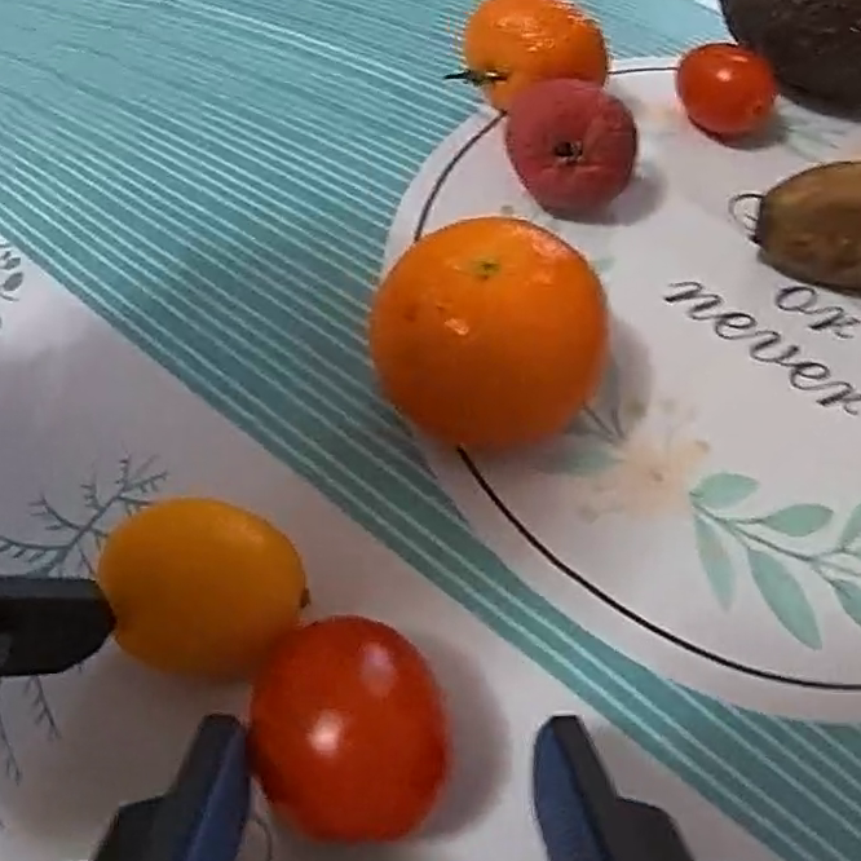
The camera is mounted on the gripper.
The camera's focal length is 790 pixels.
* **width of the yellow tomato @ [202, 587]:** 37 mm
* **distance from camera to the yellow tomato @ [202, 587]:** 125 mm
